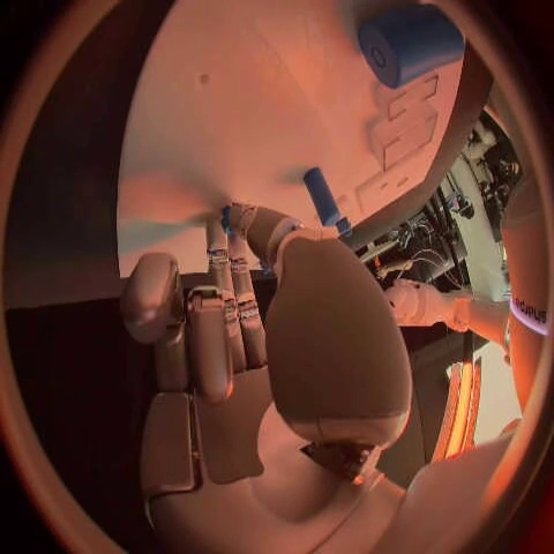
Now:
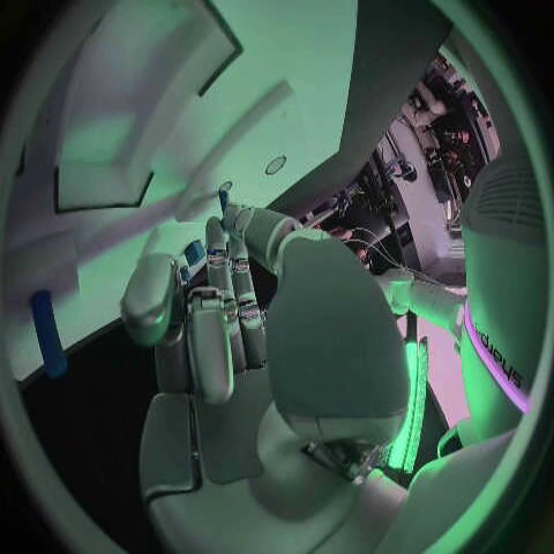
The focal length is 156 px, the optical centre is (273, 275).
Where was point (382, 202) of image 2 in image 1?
[446, 230]
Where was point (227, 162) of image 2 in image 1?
[394, 174]
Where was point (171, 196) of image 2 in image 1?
[367, 180]
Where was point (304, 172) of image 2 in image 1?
[404, 193]
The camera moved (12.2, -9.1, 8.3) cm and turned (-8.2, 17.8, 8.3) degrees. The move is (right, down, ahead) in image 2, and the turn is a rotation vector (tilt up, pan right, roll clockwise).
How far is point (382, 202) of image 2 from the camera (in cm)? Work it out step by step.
In image 1: (446, 230)
Lens distortion: too large to triangulate
Estimated depth ≈ 48.1 cm
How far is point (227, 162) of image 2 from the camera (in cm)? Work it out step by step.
In image 1: (394, 174)
Lens distortion: too large to triangulate
Estimated depth ≈ 9.3 cm
